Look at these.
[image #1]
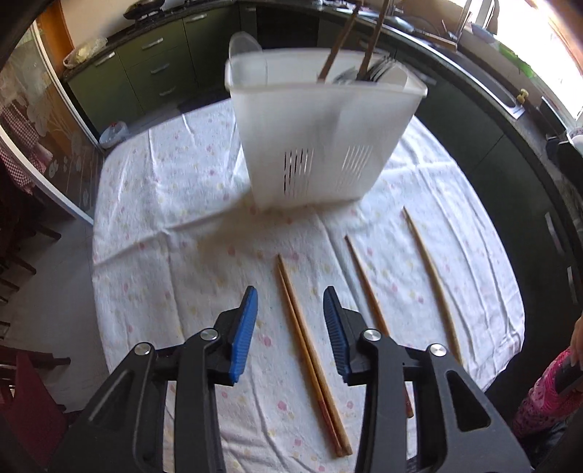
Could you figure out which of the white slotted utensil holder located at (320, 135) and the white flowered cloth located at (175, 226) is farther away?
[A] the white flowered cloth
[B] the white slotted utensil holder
[A] the white flowered cloth

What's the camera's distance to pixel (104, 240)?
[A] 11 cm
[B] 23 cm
[B] 23 cm

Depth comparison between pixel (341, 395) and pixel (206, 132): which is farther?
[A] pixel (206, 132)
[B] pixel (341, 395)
[A] pixel (206, 132)

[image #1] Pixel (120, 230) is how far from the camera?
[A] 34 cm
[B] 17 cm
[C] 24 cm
[C] 24 cm

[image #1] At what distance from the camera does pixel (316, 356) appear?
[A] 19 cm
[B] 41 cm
[A] 19 cm

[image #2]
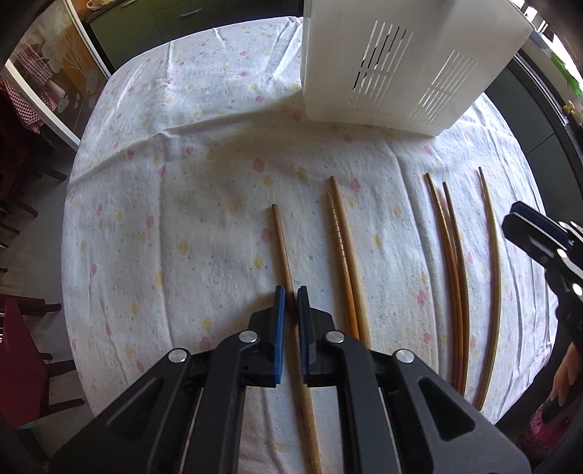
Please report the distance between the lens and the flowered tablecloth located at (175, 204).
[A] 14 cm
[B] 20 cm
[A] 14 cm

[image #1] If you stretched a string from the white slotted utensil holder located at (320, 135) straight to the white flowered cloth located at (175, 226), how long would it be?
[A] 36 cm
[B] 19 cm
[B] 19 cm

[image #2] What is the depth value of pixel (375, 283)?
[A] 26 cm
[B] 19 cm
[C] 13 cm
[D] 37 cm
[C] 13 cm

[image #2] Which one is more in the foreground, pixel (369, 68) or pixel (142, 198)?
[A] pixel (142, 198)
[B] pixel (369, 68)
[B] pixel (369, 68)

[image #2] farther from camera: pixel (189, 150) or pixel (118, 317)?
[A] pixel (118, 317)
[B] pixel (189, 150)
[B] pixel (189, 150)

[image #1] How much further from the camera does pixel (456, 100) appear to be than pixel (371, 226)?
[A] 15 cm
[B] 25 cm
[A] 15 cm

